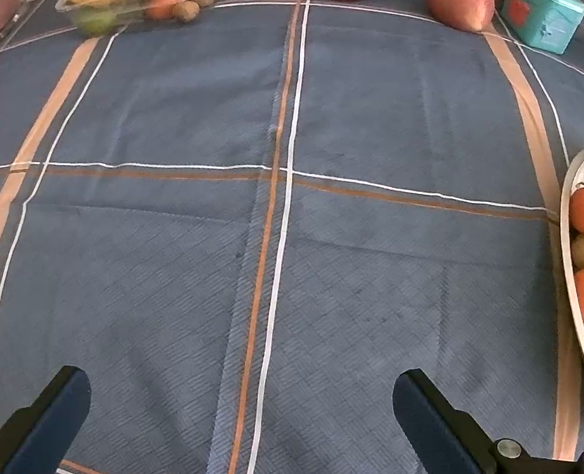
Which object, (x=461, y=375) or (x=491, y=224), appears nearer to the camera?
(x=461, y=375)

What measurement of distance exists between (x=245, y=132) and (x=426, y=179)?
5.18 inches

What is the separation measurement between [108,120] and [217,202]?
0.13 m

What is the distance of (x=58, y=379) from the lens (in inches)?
3.14

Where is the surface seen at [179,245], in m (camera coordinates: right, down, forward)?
(-0.070, 0.005, 0.219)

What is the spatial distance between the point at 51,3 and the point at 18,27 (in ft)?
0.22

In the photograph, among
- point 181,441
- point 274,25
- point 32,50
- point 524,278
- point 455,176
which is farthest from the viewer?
point 32,50

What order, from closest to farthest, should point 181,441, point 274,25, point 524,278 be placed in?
point 181,441 → point 524,278 → point 274,25

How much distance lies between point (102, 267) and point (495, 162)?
291 millimetres

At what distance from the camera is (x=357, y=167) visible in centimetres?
24.1

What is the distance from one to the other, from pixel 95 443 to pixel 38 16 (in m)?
0.58

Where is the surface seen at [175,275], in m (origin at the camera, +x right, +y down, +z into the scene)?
(-0.070, 0.023, 0.211)

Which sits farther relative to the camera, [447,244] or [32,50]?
[32,50]

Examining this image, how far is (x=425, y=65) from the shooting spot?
0.28 meters

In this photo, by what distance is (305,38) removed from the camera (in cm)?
30.1

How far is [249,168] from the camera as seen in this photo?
24.1cm

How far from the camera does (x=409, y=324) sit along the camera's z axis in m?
0.20

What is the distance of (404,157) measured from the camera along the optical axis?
9.63 inches

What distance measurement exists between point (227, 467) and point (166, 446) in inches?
1.43

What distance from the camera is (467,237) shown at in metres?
0.22

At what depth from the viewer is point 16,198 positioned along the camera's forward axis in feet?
0.78

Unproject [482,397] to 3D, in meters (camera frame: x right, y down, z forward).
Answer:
(0.116, 0.090, 0.179)

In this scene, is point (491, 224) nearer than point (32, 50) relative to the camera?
Yes
